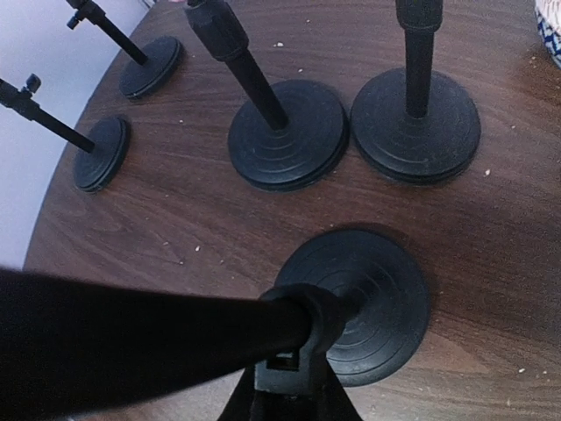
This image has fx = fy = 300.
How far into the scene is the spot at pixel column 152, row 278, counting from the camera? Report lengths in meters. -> The spot at pixel column 152, row 278 sits about 0.265 meters away.
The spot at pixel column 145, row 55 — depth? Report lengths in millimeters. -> It's 354 millimeters away.
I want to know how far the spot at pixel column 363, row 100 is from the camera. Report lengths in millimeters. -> Estimated at 226 millimeters.
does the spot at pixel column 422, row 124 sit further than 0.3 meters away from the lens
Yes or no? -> No.
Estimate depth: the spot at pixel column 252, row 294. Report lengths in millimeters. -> It's about 228 millimeters away.
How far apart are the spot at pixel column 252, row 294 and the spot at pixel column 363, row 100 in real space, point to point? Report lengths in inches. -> approx 7.1 inches
